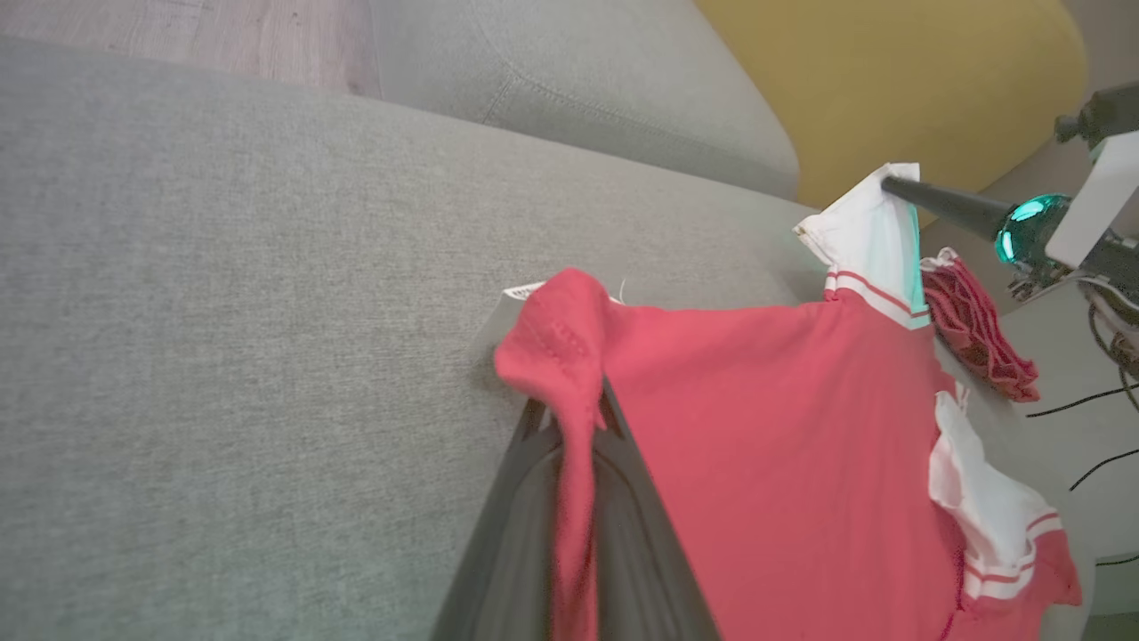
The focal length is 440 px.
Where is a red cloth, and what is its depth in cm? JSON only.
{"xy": [963, 308], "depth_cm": 42.0}
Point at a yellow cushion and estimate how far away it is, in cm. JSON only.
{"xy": [900, 81], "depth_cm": 60.4}
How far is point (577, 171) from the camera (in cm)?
28.0
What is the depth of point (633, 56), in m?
0.484
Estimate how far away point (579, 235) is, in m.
0.233
